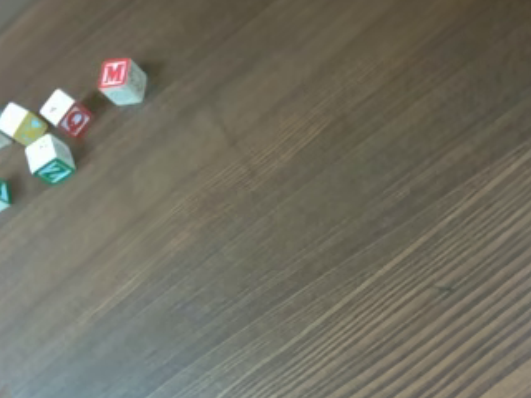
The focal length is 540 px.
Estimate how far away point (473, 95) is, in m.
0.404
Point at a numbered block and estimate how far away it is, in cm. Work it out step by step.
Location: (123, 78)
Edges: (98, 82), (146, 82)
Size in pixels = 146 - 98 = 48 px
Actual size: about 4.4 cm
Depth = focal length * actual size / size in pixels = 540 * 4.4 / 48 = 49.5 cm
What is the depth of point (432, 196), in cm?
39.2
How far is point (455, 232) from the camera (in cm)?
38.0
